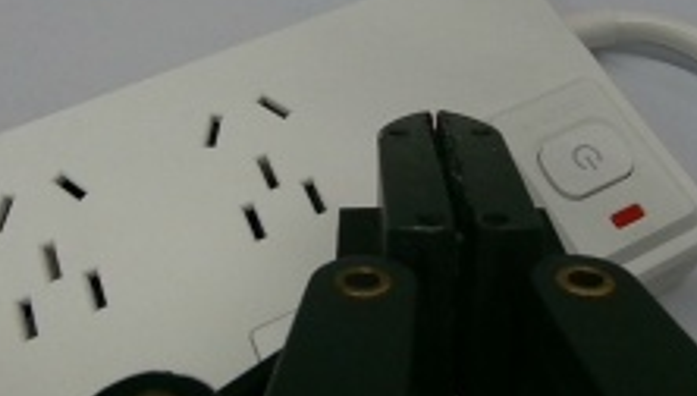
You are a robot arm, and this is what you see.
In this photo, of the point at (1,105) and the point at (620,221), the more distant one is the point at (1,105).
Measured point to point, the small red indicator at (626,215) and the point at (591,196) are 7 mm apart.
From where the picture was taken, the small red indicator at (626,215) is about 129 mm away.
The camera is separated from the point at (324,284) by 72 mm.
